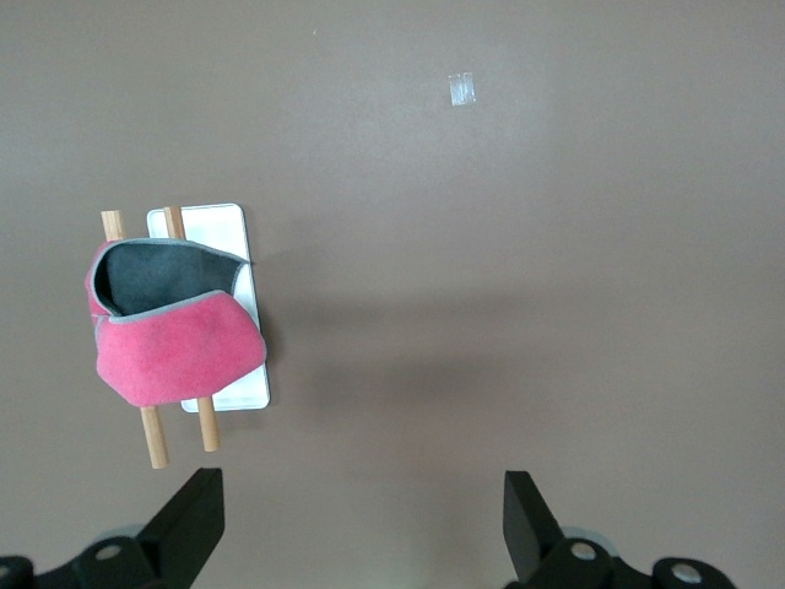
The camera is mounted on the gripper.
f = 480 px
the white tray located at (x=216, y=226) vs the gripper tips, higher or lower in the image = higher
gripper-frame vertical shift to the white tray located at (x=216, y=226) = up 11.1 cm
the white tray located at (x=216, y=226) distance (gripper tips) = 43.1 cm
